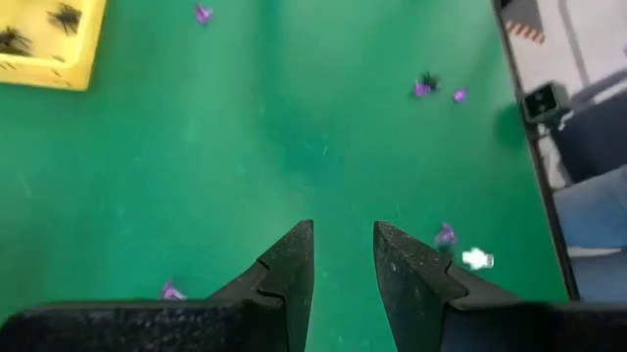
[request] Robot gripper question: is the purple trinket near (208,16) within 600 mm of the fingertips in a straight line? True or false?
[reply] true
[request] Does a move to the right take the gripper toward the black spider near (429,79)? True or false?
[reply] true
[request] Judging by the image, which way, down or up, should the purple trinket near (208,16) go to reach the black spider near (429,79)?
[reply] down
